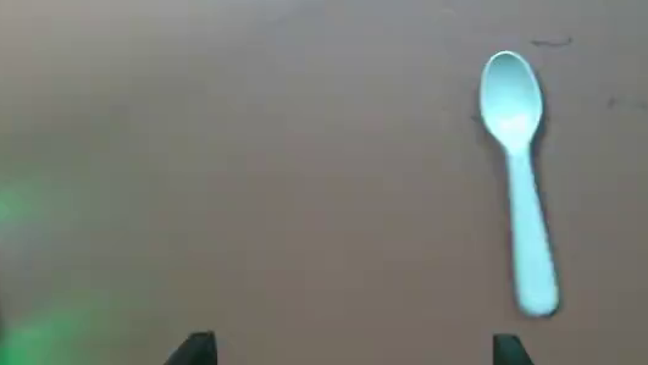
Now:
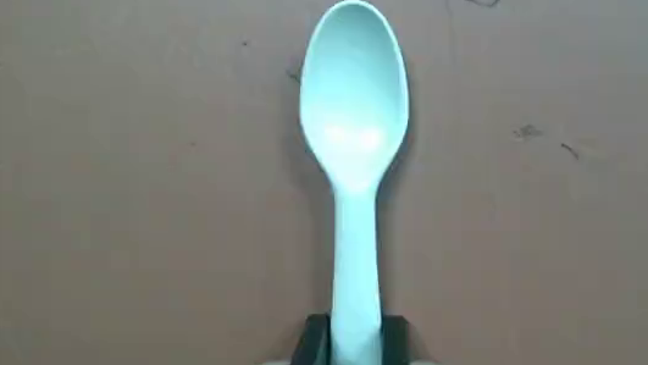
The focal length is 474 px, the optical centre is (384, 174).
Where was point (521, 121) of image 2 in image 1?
[605, 98]
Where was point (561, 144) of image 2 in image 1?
[634, 103]
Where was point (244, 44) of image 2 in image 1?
[440, 106]
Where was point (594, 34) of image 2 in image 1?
[634, 36]
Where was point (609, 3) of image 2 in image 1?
[637, 16]
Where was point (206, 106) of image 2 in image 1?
[431, 144]
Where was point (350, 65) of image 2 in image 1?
[500, 99]
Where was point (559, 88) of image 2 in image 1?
[622, 73]
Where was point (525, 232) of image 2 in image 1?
[627, 158]
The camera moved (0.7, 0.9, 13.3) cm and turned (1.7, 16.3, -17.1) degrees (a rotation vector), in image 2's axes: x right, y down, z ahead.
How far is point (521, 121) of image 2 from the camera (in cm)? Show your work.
In image 1: (605, 98)
Lens distortion: small
With the camera's turn undone = (605, 98) rotated by (-1.7, -16.3, 17.1) degrees = (467, 161)
Shift in x = 467 - 521 = -54 px
Pixels from centre = 467 - 384 = 83 px
Depth = (focal length × move right - pixels from centre × move ahead) / shift = (474 × 0.7 - 83 × 13.3) / (-54) = (331.8 - 1103.9) / (-54) = -772.1 / (-54) = 14.3 cm
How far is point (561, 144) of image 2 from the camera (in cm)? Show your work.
In image 1: (634, 103)
Lens distortion: small
With the camera's turn undone = (634, 103) rotated by (-1.7, -16.3, 17.1) degrees = (488, 174)
Shift in x = 488 - 561 = -73 px
Pixels from centre = 488 - 384 = 104 px
Depth = (focal length × move right - pixels from centre × move ahead) / shift = (474 × 0.7 - 104 × 13.3) / (-73) = (331.8 - 1383.2) / (-73) = -1051.4 / (-73) = 14.4 cm
